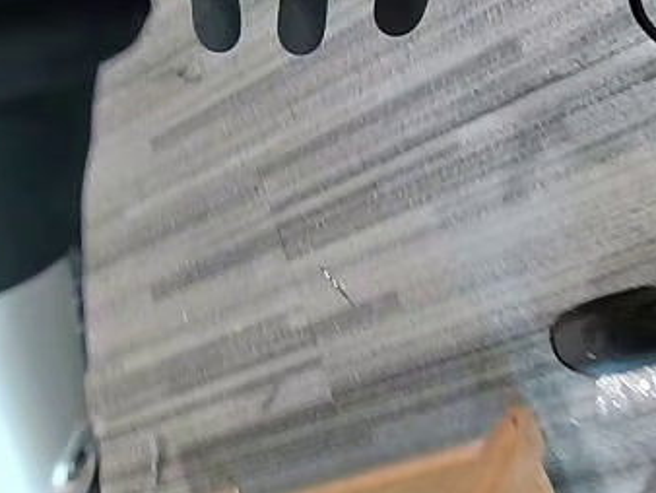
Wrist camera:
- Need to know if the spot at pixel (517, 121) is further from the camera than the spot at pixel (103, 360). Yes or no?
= No
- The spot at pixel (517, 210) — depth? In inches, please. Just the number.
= 23.7
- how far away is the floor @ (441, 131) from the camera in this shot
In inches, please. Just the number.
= 24.5
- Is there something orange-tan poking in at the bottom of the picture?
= Yes, an orange-tan object shows at the bottom edge.
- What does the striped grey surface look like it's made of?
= Wood or wood-look laminate
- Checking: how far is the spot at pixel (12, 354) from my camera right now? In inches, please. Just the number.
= 3.0
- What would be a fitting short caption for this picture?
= Scuffed grey plank-patterned surface
